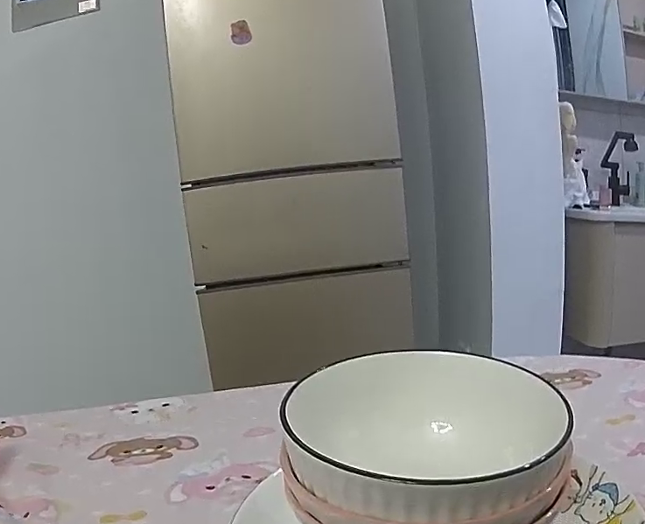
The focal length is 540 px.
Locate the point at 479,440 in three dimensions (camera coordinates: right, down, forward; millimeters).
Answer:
(71, 78, 225)

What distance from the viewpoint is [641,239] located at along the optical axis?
146.4cm

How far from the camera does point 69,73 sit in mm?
1624

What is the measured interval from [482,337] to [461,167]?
0.51m

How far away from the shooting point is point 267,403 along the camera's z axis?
0.51m

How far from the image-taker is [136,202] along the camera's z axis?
173.2 centimetres

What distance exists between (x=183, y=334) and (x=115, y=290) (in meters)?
0.28

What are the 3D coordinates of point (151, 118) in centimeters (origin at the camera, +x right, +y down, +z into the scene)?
(-55.7, -49.7, 169.7)

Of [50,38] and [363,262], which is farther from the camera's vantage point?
[50,38]

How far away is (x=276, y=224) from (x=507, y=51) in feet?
2.62

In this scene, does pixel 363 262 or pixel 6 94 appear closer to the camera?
pixel 363 262

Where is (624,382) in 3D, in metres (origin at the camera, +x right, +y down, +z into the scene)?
(0.314, 0.111, 0.485)

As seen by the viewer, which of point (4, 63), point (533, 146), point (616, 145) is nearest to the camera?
point (533, 146)

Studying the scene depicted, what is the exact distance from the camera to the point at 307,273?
1.30m

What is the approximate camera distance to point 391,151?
128.4 cm

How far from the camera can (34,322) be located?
1.73 m

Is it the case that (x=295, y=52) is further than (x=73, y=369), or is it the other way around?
(x=73, y=369)

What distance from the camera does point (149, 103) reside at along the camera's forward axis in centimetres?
168.8

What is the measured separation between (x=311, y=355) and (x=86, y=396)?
0.99m

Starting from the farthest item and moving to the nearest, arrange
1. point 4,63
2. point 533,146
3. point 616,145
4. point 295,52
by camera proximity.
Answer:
point 616,145 > point 4,63 > point 533,146 > point 295,52

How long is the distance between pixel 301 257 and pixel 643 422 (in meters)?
0.96

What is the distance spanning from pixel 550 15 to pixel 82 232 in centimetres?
167.6

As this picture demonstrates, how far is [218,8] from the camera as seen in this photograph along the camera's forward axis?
118.1cm
